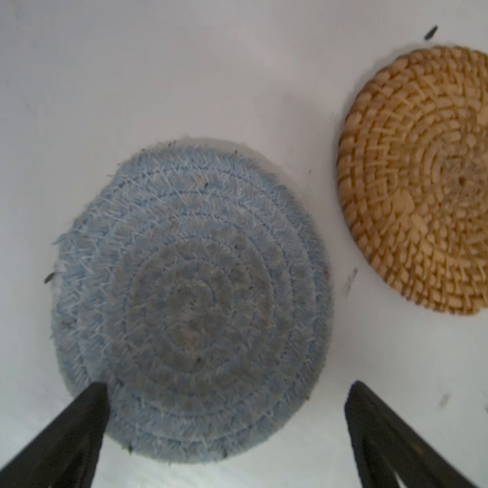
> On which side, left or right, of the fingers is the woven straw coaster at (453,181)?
right
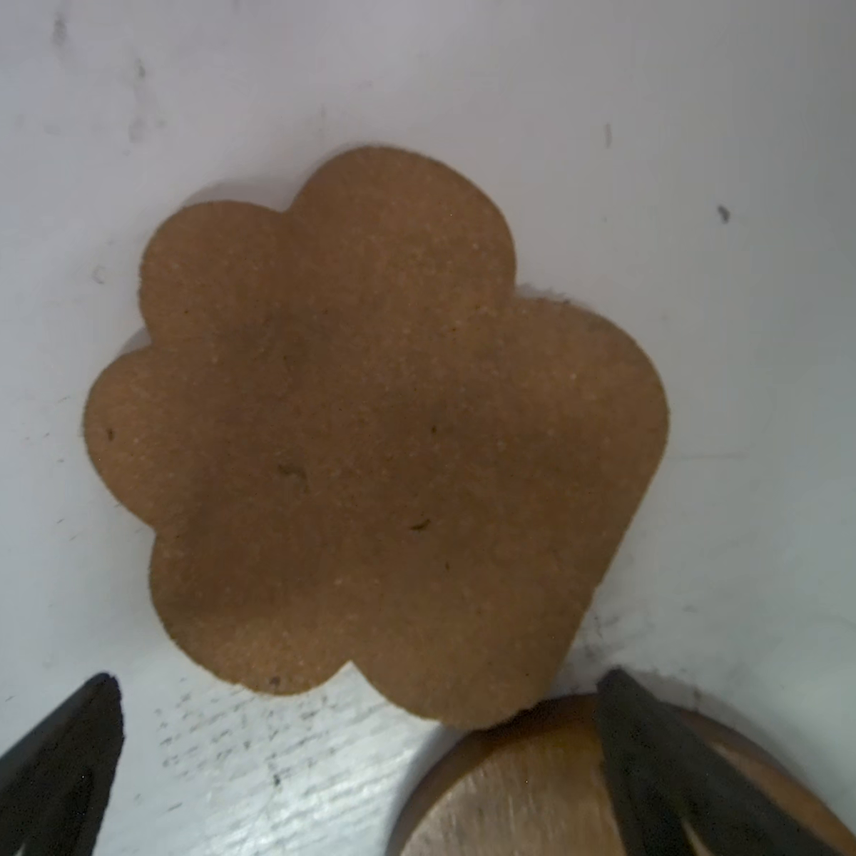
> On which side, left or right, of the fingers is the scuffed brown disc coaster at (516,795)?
right
